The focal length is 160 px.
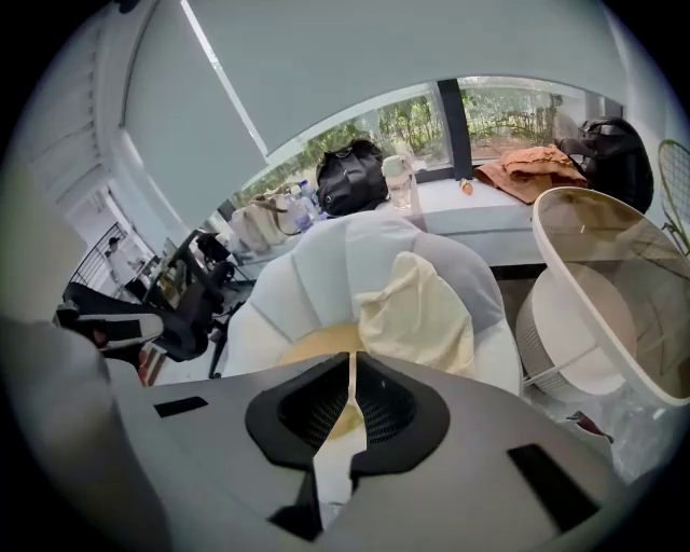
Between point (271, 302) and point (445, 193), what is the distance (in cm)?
77.0

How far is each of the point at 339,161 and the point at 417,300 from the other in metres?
0.687

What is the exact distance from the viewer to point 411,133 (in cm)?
65.9

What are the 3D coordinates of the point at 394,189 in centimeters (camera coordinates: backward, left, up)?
(-50.4, -13.5, 29.8)

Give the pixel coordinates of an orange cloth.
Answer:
(534, 166)

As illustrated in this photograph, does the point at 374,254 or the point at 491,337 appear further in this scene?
the point at 374,254

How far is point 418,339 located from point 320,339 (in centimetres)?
32.8

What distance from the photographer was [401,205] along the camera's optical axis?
52.7 cm

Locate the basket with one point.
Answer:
(555, 336)

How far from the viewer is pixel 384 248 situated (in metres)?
0.431

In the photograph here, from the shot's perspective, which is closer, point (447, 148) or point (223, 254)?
point (447, 148)

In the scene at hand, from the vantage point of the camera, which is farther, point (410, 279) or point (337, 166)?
point (337, 166)

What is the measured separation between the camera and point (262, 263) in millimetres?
1060

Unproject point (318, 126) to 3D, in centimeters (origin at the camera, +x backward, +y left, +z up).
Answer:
(-74.0, 20.8, 88.1)

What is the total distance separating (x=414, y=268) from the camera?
337 millimetres

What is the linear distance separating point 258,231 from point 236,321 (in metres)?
0.474

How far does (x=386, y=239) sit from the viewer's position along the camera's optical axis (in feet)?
1.416

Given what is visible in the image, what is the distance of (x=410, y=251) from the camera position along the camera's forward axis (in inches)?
15.65

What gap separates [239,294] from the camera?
4.603 feet
